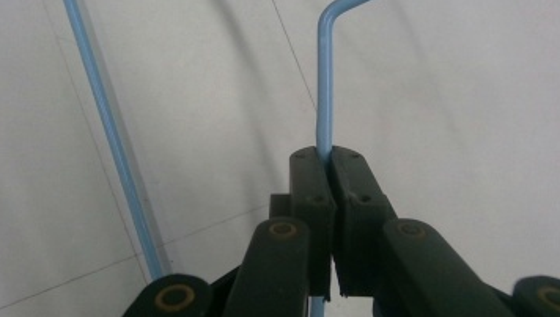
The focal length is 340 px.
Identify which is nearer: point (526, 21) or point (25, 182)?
point (25, 182)

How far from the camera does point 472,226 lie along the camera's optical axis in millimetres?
156

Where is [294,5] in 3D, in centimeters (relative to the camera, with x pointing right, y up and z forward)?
(0.7, 7.0, 15.5)

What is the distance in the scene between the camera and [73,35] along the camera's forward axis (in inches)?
5.66

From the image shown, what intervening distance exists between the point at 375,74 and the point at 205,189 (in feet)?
0.302

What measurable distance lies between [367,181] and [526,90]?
0.137m

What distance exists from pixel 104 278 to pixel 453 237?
152 millimetres

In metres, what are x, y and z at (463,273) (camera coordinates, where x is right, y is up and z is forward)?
(0.030, -0.019, 0.055)

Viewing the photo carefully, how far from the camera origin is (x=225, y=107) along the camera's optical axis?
0.148 meters

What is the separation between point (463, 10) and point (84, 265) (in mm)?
206

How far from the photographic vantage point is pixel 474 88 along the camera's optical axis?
0.530 feet

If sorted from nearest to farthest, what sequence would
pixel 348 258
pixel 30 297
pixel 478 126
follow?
1. pixel 348 258
2. pixel 30 297
3. pixel 478 126

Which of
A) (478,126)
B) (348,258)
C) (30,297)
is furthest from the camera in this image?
(478,126)

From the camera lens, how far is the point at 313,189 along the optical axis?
7.9cm

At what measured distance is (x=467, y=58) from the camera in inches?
6.39

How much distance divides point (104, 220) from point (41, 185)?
0.028 metres

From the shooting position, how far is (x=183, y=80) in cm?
14.7

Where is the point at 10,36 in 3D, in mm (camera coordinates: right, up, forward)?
(-109, 49, 141)

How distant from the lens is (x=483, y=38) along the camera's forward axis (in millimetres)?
164

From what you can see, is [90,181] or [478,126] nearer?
[90,181]

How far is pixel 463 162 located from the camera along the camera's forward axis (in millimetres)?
158

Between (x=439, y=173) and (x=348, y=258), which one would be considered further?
(x=439, y=173)
